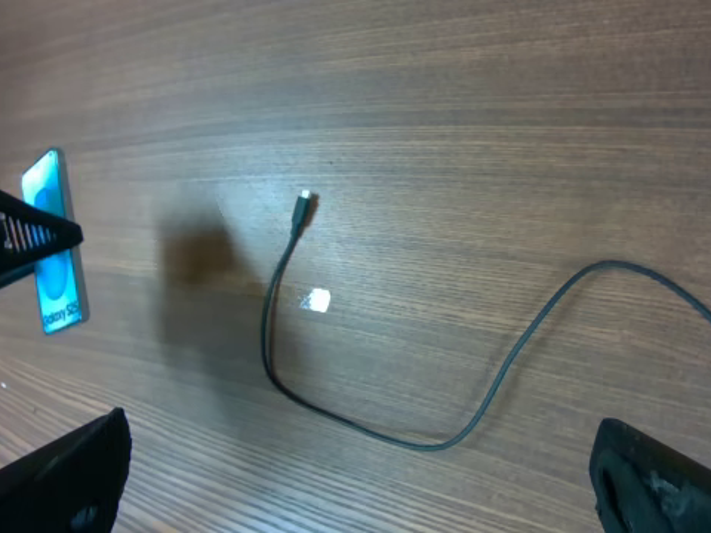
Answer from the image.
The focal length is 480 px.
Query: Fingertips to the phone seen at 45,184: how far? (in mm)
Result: About 404 millimeters
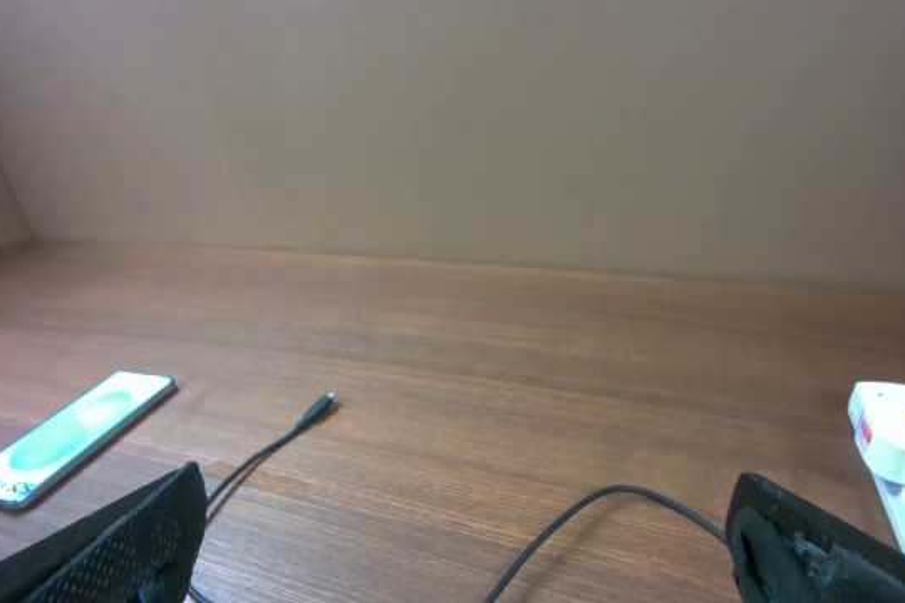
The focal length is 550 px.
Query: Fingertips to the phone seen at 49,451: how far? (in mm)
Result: About 439 millimeters
